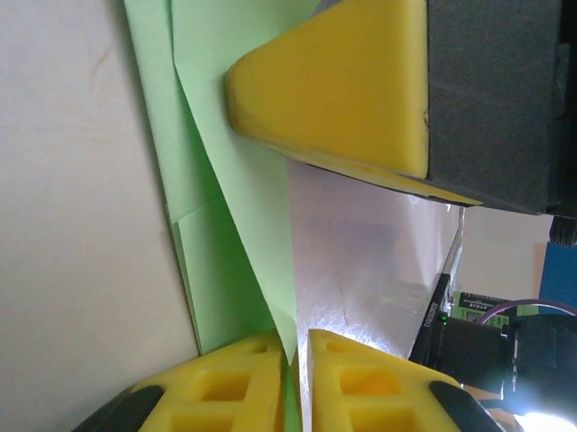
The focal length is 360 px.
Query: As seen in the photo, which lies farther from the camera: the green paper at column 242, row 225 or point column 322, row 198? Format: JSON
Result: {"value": "point column 322, row 198"}
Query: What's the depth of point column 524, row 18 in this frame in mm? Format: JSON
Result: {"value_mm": 64}
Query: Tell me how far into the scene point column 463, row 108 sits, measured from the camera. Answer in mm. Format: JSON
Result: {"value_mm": 63}
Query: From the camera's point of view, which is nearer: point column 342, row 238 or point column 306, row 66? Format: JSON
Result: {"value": "point column 306, row 66"}
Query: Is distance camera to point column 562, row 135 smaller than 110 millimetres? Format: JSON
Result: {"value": true}
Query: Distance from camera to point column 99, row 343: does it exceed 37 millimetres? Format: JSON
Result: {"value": true}
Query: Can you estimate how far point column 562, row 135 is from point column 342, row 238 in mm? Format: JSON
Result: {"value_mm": 86}
